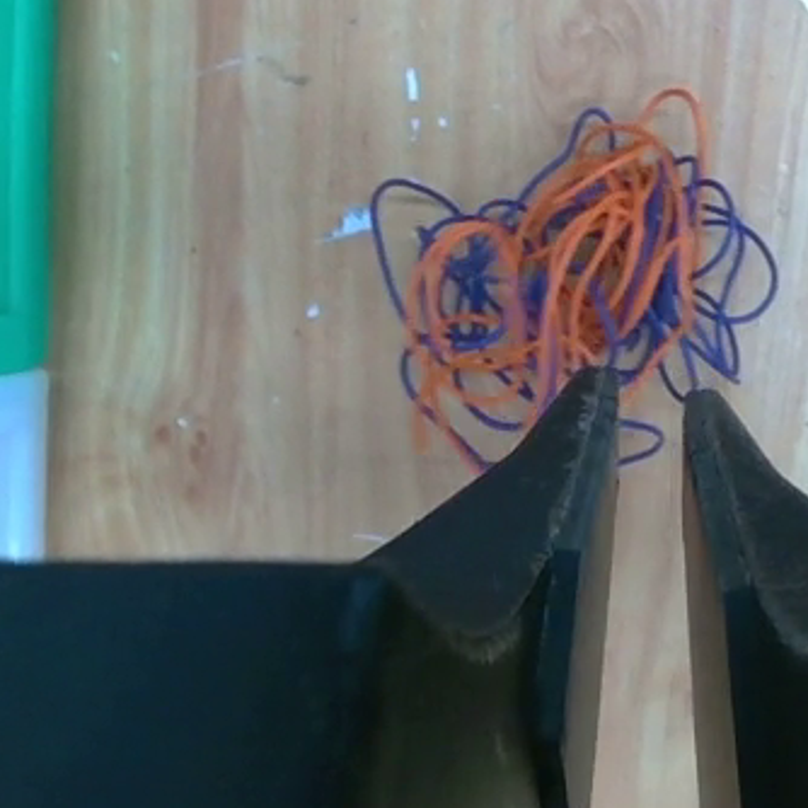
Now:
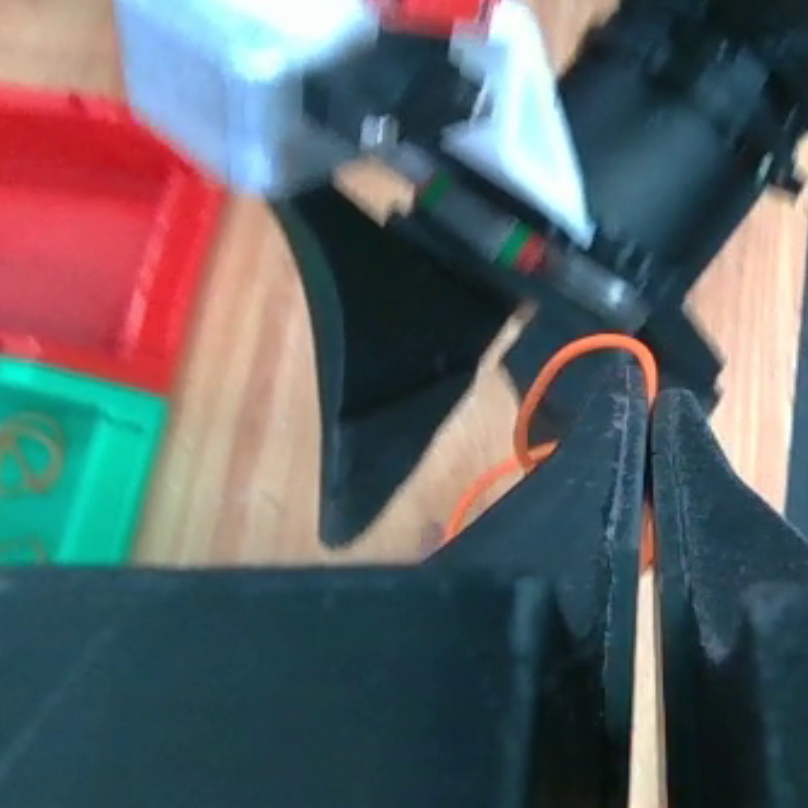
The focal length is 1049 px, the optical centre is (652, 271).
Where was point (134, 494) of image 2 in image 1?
[29, 65]
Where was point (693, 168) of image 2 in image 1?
out of view
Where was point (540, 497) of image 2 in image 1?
on the gripper
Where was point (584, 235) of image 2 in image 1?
out of view
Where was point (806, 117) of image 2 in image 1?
out of view
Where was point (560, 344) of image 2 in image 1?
moved
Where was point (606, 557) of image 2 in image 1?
on the gripper
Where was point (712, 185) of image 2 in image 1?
out of view
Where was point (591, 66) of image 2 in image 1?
out of view
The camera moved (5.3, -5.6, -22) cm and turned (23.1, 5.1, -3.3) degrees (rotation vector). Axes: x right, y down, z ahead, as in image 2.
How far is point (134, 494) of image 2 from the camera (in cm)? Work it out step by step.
In image 1: (29, 65)
Lens distortion: small
Corrected for the turn = (29, 65) rotated by (-23.1, -5.1, 3.3) degrees = (-101, 453)
Disparity in x = -101 - 134 = -235 px
Pixels from centre = -101 - 652 = -753 px
Depth = (focal length * move right - pixels from centre * move ahead) / disparity = (1049 * 5.3 - (-753) * (-22)) / (-235) = (5559.7 - 16566) / (-235) = -11006.3 / (-235) = 46.8 cm
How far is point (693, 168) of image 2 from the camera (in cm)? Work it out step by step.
In image 1: out of view, so can't triangulate
Estimated depth ≈ 22.9 cm
